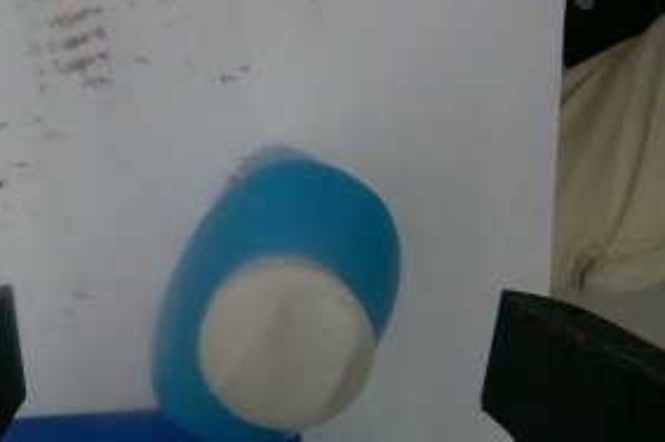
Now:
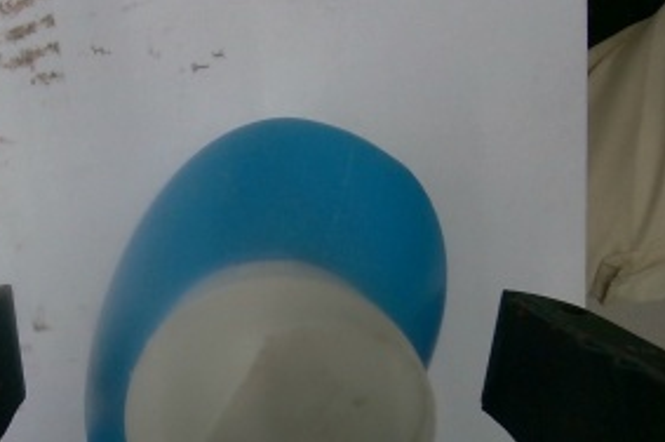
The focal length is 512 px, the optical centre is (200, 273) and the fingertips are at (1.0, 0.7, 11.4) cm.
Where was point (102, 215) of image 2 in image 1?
[138, 201]
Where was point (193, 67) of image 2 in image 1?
[222, 78]
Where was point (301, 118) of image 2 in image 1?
[312, 128]
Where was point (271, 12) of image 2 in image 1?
[290, 35]
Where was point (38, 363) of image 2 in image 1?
[77, 326]
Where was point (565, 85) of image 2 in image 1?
[535, 110]
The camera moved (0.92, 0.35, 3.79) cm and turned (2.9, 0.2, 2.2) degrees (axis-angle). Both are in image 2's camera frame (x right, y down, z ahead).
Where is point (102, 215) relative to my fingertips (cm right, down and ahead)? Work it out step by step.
Same point in image 1: (138, 201)
Lens distortion: small
With the camera's turn undone = (138, 201) rotated by (-2.9, -0.2, -2.2) degrees = (134, 230)
Parallax in x = 134 − 102 = 32 px
Pixels from centre = 134 − 200 = -66 px
Depth = (focal length × move right − pixels from centre × move ahead) ÷ parallax = (512 × 0.92 − (-66) × 3.79) ÷ 32 = (471.04 − (-250.14)) ÷ 32 = 721.18 ÷ 32 = 22.5 cm
Right of the camera = (x − centre x) × depth ÷ focal length = (102 − 200) × 22.5 ÷ 512 = -4.3 cm
Down from the camera = (y − centre y) × depth ÷ focal length = (215 − 273) × 22.5 ÷ 512 = -2.5 cm
Offset = (right, down, depth) − fingertips = (-4.3, -2.5, 22.5) − (1.0, 0.7, 11.4) = (-5.3, -3.2, 11.1) cm
Between the fingers? no
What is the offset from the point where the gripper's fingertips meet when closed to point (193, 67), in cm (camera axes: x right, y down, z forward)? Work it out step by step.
Same point in image 1: (222, 78)
Lens distortion: small
With the camera's turn undone = (222, 78) rotated by (-2.9, -0.2, -2.2) degrees = (213, 107)
Parallax in y = 107 − 67 = 40 px
Pixels from centre = 107 − 273 = -166 px
Depth = (focal length × move down − pixels from centre × move ahead) ÷ parallax = (512 × 0.35 − (-166) × 3.79) ÷ 40 = (179.2 − (-629.14)) ÷ 40 = 808.34 ÷ 40 = 20.2 cm
Right of the camera = (x − centre x) × depth ÷ focal length = (193 − 200) × 20.2 ÷ 512 = -0.3 cm
Down from the camera = (y − centre y) × depth ÷ focal length = (67 − 273) × 20.2 ÷ 512 = -8.1 cm
Offset = (right, down, depth) − fingertips = (-0.3, -8.1, 20.2) − (1.0, 0.7, 11.4) = (-1.3, -8.8, 8.8) cm
Between the fingers? no
